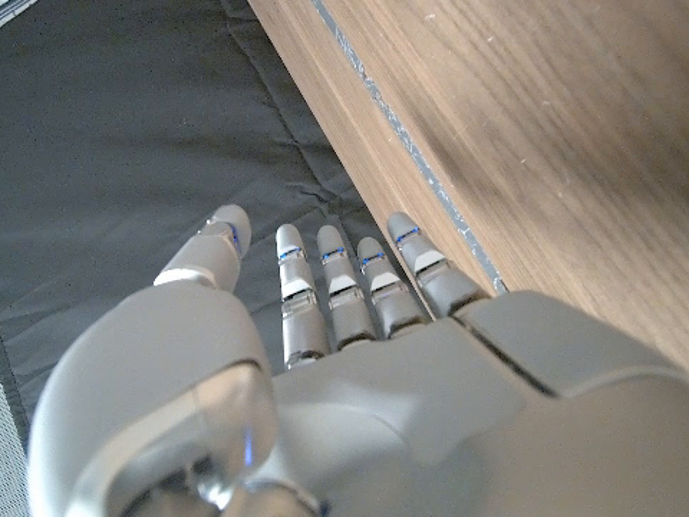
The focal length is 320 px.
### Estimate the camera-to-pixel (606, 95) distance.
5 in

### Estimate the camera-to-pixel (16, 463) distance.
39 in

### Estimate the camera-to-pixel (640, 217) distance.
5 in

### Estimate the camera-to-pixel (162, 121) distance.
24 in

